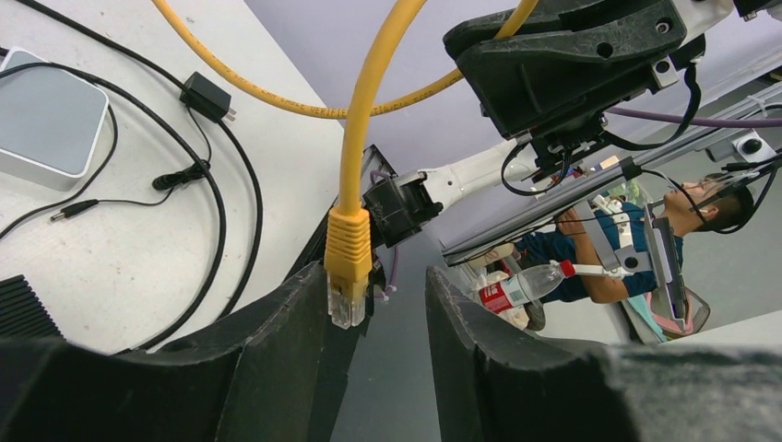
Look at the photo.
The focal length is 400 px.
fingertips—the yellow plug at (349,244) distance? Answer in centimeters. 3.0
